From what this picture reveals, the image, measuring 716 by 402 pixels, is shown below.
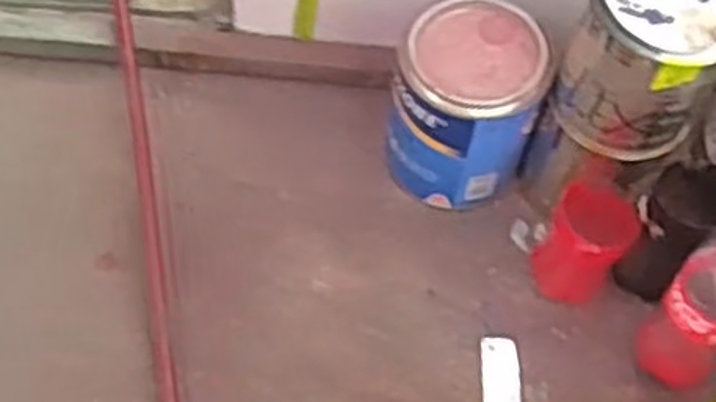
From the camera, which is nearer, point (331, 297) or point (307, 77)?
point (331, 297)

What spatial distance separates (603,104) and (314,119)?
254 mm

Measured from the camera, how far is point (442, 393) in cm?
72.9

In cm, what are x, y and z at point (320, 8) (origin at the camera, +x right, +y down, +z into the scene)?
(-3.0, -15.4, 81.5)

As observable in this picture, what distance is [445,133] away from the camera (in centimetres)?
71.3

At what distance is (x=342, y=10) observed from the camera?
818 millimetres

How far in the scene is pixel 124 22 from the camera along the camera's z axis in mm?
820

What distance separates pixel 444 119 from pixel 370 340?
170 mm

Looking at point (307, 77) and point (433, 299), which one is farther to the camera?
point (307, 77)

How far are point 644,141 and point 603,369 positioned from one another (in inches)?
6.72

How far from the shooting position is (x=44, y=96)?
0.822 metres

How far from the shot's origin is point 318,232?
0.782 metres

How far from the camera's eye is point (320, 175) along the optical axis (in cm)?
80.7

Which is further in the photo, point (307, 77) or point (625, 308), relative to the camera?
point (307, 77)

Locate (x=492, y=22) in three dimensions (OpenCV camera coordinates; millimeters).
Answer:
(96, -128, 732)

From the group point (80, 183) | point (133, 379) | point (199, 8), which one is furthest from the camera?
point (199, 8)

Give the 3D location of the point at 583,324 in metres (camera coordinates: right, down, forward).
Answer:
(0.166, 0.091, 0.757)

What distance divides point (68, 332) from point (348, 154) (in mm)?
256

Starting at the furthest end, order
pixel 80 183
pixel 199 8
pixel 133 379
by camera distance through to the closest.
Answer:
pixel 199 8 → pixel 80 183 → pixel 133 379

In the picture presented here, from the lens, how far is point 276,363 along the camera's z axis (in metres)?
0.731

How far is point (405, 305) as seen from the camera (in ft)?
2.498

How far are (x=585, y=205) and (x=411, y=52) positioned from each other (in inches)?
6.44

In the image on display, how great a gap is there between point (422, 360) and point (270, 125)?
0.229 meters
